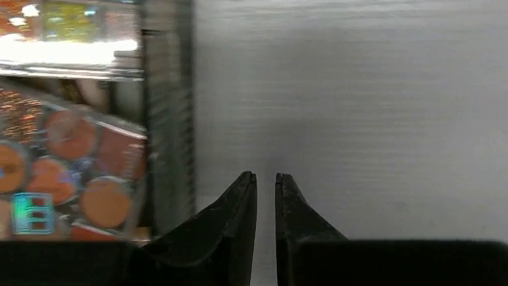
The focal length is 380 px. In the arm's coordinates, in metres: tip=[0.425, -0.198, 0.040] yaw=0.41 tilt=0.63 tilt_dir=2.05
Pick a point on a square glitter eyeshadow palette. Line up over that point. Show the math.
Square glitter eyeshadow palette: pixel (57, 154)
Where the gripper would land: (271, 161)
Gap right in the image ≈ -0.082 m
Gap up in the image ≈ 0.012 m
Image right, in the arm's axes = (cos(yaw), sin(yaw)) = (cos(0.41), sin(0.41)) = (0.917, 0.399)
Image up, in the arm's axes = (-sin(yaw), cos(yaw)) = (-0.399, 0.917)
Move = gap right · image right + gap up · image up = -0.082 · (0.917, 0.399) + 0.012 · (-0.399, 0.917) = (-0.080, -0.022) m
Target = tip + move = (0.425, -0.198) + (-0.080, -0.022) = (0.345, -0.220) m
Length of the move = √((-0.080)² + (-0.022)²) = 0.083 m
Lined up to begin with (within 0.02 m)? 0.083 ≥ 0.02, so no
